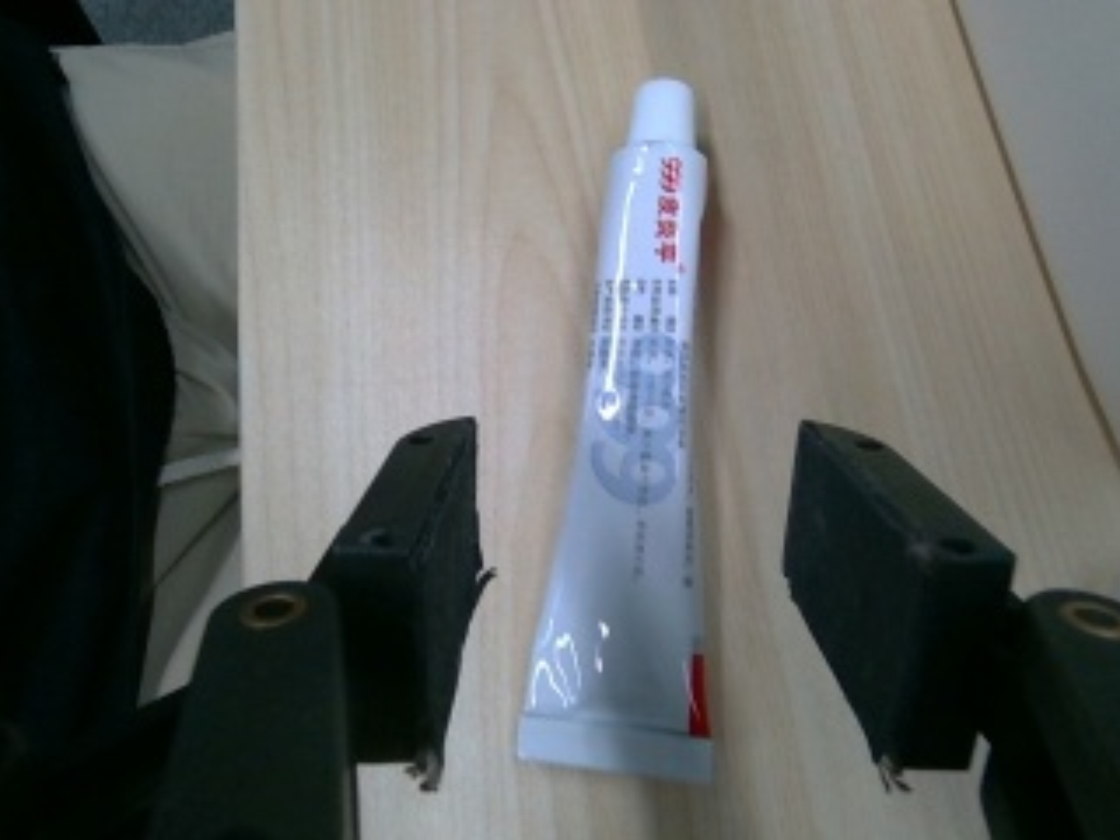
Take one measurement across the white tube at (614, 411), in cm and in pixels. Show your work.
Real span ≈ 11.9 cm
Edge pixels: (614, 155), (614, 771)
Apparent span = 771 - 155 = 616 px
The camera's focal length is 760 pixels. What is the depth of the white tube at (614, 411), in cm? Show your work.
Depth = focal length × real span / apparent span = 760 × 11.9 / 616 = 14.7 cm
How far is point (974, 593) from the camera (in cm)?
6.8
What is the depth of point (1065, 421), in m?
0.15
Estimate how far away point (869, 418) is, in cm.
15.2
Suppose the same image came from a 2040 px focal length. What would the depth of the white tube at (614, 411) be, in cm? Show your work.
Depth = focal length × real span / apparent span = 2040 × 11.9 / 616 = 39.4 cm
